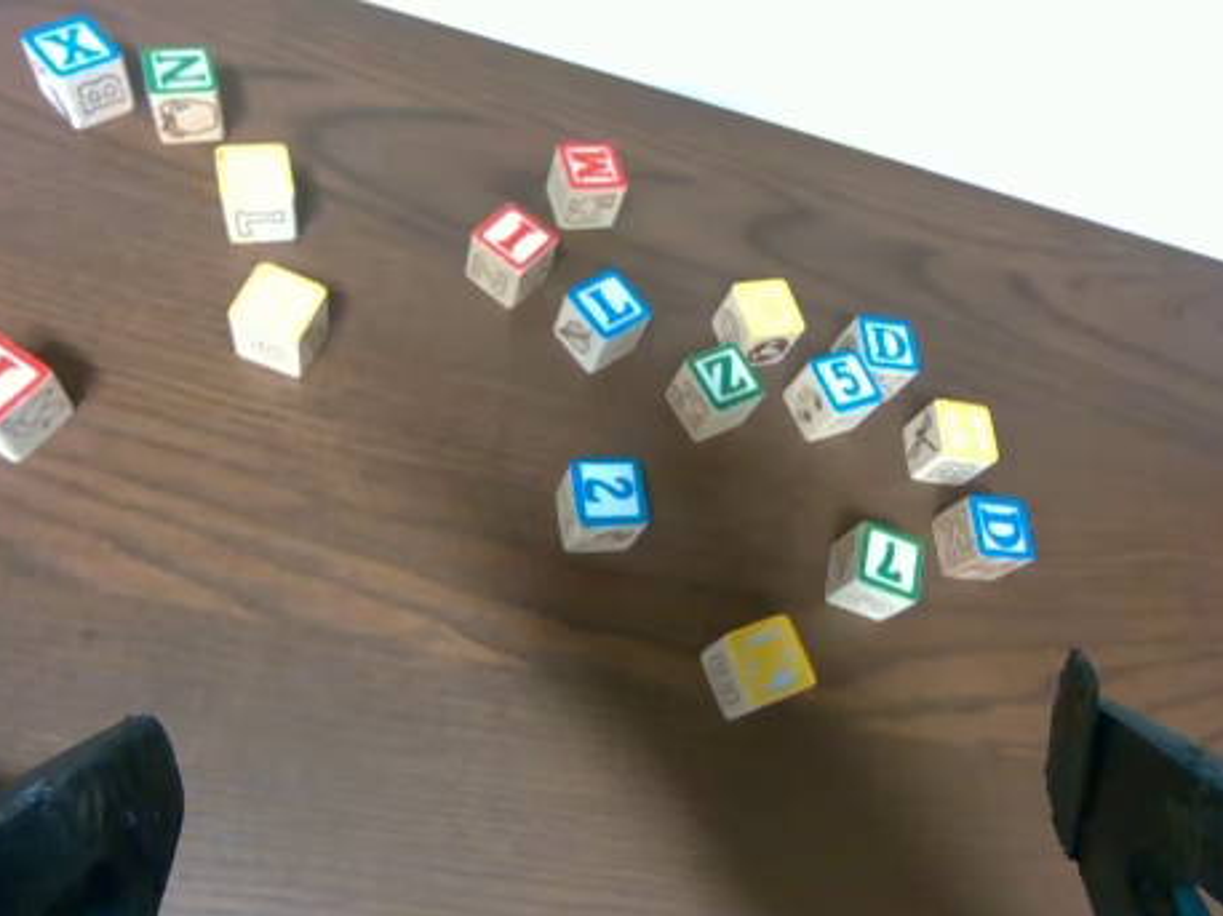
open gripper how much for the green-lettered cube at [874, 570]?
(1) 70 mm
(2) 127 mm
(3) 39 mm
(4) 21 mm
3

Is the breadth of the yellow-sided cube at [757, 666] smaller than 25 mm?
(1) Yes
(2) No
2

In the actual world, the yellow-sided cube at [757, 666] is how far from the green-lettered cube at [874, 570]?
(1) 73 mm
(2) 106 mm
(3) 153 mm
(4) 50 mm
1

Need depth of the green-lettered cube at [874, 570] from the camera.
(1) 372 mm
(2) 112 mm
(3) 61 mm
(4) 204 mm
1

